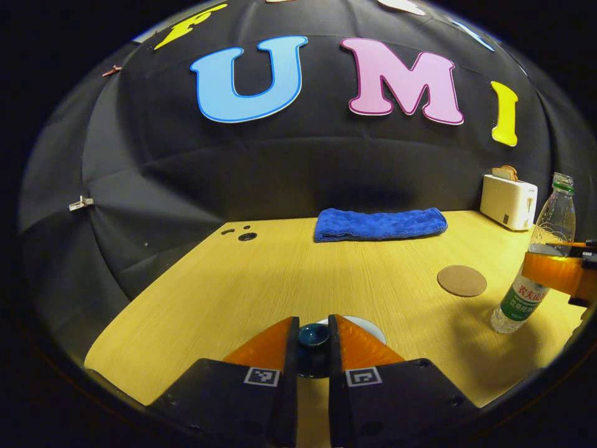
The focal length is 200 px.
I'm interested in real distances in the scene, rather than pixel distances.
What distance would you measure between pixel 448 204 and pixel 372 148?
1.082ft

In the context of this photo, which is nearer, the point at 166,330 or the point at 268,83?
the point at 166,330

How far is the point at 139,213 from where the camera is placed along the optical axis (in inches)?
21.22

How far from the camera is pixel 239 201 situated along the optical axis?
598 mm

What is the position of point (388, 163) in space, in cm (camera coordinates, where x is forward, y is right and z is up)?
(46.9, 23.8, 18.4)

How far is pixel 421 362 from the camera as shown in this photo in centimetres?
5.5

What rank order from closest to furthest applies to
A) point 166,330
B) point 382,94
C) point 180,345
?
point 180,345 → point 166,330 → point 382,94

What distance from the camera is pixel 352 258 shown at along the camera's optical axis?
374 millimetres

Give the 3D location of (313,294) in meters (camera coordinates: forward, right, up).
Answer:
(0.286, 0.022, -0.121)

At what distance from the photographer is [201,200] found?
60.5 cm

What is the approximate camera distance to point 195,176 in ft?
1.802

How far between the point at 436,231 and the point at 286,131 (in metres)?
0.456

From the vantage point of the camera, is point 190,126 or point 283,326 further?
point 190,126

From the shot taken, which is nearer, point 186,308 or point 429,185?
point 186,308

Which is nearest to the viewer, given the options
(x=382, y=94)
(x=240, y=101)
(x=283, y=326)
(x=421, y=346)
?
(x=283, y=326)

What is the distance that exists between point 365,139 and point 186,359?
1.966ft

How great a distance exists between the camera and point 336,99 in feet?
1.285

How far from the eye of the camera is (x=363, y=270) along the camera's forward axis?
1.071 feet

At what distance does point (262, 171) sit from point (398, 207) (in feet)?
1.349

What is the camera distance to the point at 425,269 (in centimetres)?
29.2

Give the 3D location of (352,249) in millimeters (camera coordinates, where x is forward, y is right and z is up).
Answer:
(409, 116, -62)

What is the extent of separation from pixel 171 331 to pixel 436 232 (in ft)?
1.875

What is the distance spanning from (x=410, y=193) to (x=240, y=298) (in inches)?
20.74
